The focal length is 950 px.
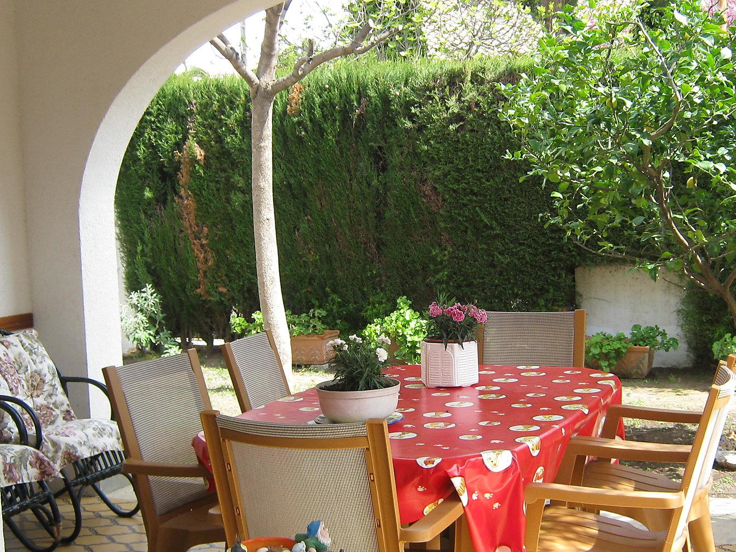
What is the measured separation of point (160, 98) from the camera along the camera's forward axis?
32.0 ft

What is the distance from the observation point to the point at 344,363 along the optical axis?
2.99m

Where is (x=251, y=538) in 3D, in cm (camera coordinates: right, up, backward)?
(-30, -68, -248)

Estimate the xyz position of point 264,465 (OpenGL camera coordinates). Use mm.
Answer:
(-256, -470, -2374)

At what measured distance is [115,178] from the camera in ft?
17.8

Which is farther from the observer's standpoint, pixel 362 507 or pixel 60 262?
pixel 60 262

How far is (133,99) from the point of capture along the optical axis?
524cm

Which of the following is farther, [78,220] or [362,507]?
[78,220]

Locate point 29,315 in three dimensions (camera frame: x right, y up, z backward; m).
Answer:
(-1.85, -0.22, -5.35)

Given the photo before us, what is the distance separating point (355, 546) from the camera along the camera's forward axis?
94.5 inches

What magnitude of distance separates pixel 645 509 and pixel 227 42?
18.8 feet

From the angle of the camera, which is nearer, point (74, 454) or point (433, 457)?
point (433, 457)

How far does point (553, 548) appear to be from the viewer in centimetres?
280

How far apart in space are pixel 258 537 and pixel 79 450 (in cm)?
220

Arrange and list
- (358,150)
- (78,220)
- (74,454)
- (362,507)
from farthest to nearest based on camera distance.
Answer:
(358,150) > (78,220) > (74,454) > (362,507)

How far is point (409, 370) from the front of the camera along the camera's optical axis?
4.35m

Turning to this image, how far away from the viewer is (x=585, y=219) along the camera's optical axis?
20.1 ft

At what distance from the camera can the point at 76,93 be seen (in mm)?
5209

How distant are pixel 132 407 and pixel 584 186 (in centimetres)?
323

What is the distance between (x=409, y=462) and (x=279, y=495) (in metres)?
0.43

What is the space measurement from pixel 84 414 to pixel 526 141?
10.1 ft

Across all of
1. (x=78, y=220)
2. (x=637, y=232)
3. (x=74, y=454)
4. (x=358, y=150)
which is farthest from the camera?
(x=358, y=150)

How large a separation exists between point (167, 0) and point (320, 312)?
183 inches
